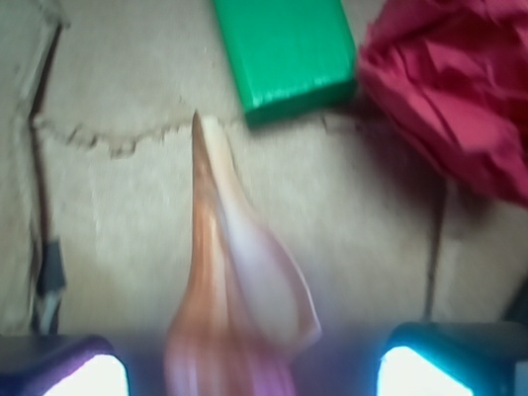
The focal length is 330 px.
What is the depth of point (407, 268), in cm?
8.3
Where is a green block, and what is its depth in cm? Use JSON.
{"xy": [285, 48], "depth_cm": 7.5}
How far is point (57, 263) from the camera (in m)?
0.086
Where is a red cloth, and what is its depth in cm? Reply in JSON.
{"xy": [474, 89], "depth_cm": 5.4}
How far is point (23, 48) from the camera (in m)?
0.087
